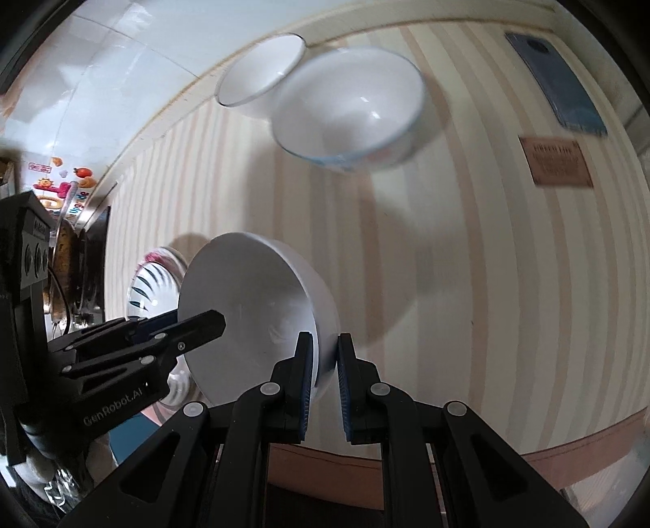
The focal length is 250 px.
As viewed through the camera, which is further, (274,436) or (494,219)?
(494,219)

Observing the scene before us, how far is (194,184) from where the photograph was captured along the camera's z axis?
0.928ft

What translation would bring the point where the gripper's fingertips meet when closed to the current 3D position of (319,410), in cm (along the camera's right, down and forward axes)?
(-0.7, 8.4, 7.1)

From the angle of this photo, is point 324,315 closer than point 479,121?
Yes

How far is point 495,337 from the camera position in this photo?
5.82 inches

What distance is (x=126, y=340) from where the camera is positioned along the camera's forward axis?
127 mm

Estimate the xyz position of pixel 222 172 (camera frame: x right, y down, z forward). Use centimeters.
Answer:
(-12.1, -12.0, 26.0)

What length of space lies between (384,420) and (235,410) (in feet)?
0.15

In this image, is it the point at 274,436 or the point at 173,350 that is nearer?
the point at 274,436

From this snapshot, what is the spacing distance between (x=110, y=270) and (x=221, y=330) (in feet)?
1.67

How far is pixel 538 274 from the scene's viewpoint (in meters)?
0.14

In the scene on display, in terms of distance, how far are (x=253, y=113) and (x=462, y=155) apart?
19.8 centimetres

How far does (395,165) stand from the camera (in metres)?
0.18

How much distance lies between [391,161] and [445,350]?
0.15 m

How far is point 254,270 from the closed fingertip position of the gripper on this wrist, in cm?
6.9

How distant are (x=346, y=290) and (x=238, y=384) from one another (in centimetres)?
10.8

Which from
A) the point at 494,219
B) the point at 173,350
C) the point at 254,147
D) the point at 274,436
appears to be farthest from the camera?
the point at 254,147

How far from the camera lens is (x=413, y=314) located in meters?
0.17

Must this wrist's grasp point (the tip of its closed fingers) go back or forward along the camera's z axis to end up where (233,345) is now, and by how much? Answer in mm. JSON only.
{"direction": "forward", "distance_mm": 36}

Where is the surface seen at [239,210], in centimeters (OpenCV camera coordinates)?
(-8.9, -6.7, 24.4)

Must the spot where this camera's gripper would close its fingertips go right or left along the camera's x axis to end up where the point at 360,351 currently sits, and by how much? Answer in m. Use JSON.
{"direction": "right", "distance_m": 0.026}

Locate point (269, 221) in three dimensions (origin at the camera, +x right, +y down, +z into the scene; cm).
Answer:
(-5.3, -5.0, 22.8)

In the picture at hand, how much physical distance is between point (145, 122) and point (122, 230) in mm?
226

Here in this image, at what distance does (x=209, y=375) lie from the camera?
0.14 metres

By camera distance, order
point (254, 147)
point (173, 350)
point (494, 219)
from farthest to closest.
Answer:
point (254, 147)
point (494, 219)
point (173, 350)

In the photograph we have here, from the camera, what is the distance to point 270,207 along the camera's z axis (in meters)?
0.23

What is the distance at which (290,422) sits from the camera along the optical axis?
6.5 centimetres
